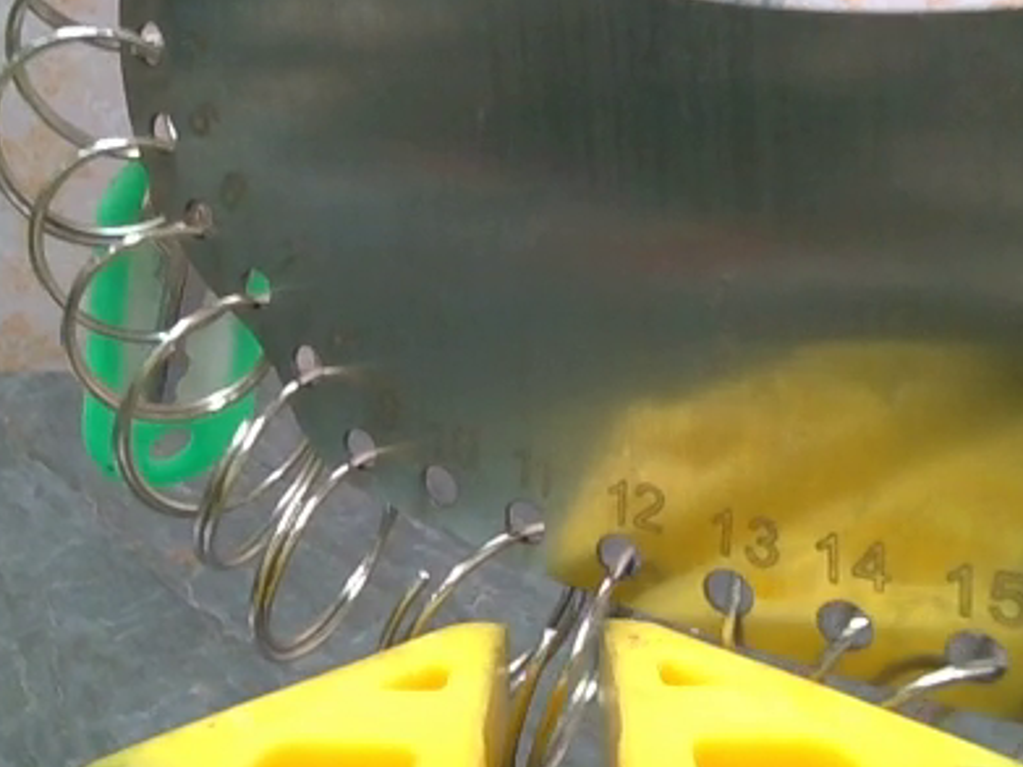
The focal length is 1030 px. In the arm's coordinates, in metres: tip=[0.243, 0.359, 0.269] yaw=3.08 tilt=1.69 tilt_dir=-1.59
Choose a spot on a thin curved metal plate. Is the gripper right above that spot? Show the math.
Thin curved metal plate: pixel (945, 320)
Going straight down, the gripper lands at: (561, 669)
Gap right in the picture ≈ 0.017 m
Gap up in the picture ≈ -0.004 m
Picture right, in the arm's axes = (cos(yaw), sin(yaw)) = (cos(3.08), sin(3.08)) = (-0.998, 0.062)
Picture up, in the arm's axes = (-sin(yaw), cos(yaw)) = (-0.062, -0.998)
Move = gap right × picture right + gap up × picture up = 0.017 × (-0.998, 0.062) + (-0.004) × (-0.062, -0.998) = (-0.017, 0.005) m
New position = tip + move = (0.243, 0.359) + (-0.017, 0.005) = (0.226, 0.364) m
Length of the move = √((-0.017)² + 0.005²) = 0.018 m
Lined up (within 0.02 m)? 0.018 < 0.02, so yes
